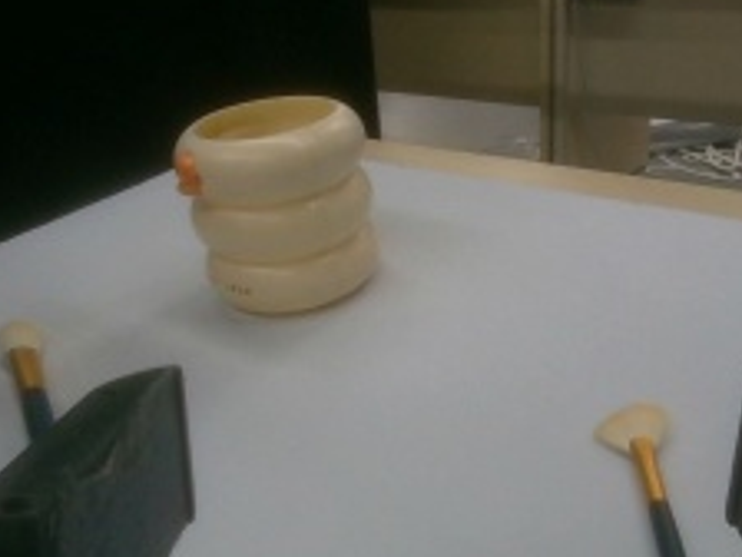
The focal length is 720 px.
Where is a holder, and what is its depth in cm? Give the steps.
Pixel: (283, 207)
Endpoints: (194, 214), (369, 197)
Apparent size = √((369 − 194)² + (214 − 197)²) = 176 px
True size ≈ 9.4 cm
Depth = focal length × true size ÷ apparent size = 720 × 9.4 ÷ 176 = 38.5 cm
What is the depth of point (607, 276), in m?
0.40
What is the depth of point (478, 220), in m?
0.49
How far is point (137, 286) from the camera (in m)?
0.46
